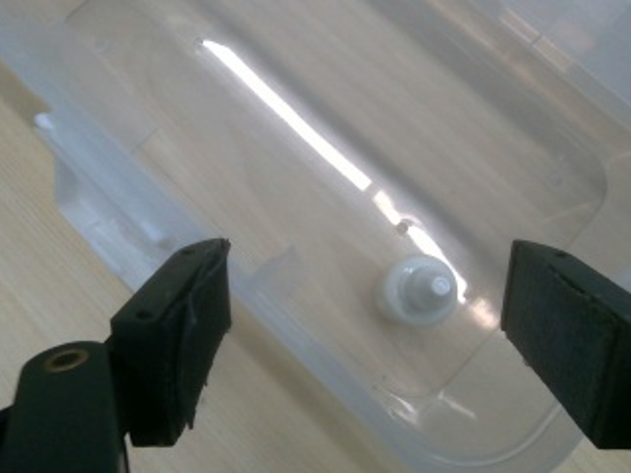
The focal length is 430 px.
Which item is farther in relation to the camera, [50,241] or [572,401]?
[50,241]

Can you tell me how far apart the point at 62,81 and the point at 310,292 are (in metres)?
0.194

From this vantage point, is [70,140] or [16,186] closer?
[70,140]

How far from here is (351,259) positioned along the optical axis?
9.19 inches

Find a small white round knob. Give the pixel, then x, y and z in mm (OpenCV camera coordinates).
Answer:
[417, 290], at (54, 29, 228)

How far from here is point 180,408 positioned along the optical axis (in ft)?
0.243

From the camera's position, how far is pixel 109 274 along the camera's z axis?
238 millimetres

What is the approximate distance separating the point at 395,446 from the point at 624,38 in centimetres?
26.8

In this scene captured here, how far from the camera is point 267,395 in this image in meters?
0.225

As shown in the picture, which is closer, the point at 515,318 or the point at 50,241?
the point at 515,318

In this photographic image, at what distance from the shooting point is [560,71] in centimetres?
24.6

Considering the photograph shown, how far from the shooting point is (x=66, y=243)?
0.794 feet

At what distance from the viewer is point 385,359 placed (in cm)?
22.5

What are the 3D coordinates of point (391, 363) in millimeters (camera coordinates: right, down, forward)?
(40, 67, 224)

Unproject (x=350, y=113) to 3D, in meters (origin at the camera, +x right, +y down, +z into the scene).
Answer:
(0.020, -0.071, 0.247)

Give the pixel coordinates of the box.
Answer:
[109, 221]

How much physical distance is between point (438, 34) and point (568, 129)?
3.68 inches

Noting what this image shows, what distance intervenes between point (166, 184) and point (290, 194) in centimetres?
7.1

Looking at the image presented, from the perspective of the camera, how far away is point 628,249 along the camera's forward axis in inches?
9.00
